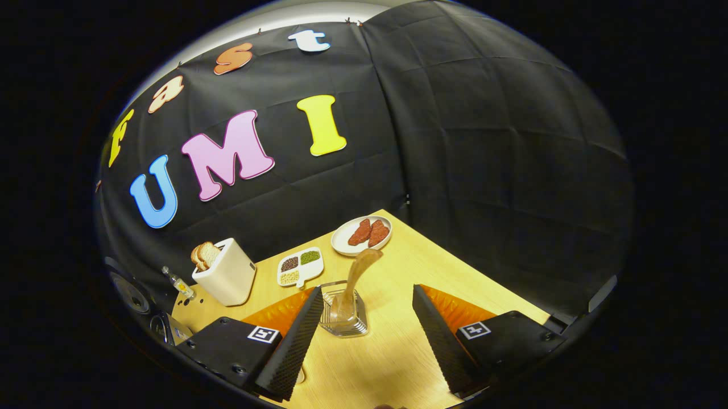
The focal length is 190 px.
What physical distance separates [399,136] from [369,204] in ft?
1.403

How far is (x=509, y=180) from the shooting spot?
0.539 meters

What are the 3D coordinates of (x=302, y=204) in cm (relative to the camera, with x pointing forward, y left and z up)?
(73.5, 26.4, 1.9)

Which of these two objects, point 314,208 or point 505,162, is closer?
point 505,162

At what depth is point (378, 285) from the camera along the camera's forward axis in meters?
0.377

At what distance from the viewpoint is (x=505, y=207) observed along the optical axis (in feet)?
1.942

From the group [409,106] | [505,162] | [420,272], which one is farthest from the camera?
[409,106]

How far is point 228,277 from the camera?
0.375 m

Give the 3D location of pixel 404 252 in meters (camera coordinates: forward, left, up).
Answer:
(0.454, -0.099, -0.128)

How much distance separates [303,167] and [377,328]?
67.4 cm

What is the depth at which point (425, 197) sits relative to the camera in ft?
3.031

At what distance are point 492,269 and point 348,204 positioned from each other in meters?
0.833

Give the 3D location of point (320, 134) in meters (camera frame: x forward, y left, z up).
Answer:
(0.701, 0.190, 0.357)

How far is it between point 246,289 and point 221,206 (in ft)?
1.243

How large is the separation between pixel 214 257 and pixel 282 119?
625mm

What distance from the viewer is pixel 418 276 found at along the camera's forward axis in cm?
36.5

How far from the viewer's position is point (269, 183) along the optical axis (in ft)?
2.120

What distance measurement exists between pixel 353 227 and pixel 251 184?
0.440 meters

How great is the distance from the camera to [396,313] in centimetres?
29.3

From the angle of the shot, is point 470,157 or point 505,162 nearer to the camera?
point 505,162

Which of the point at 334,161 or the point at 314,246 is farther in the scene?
the point at 334,161

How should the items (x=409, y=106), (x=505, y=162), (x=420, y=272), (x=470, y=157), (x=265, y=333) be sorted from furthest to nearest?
(x=409, y=106) → (x=470, y=157) → (x=505, y=162) → (x=420, y=272) → (x=265, y=333)

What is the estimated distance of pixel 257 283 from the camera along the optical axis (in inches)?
19.04
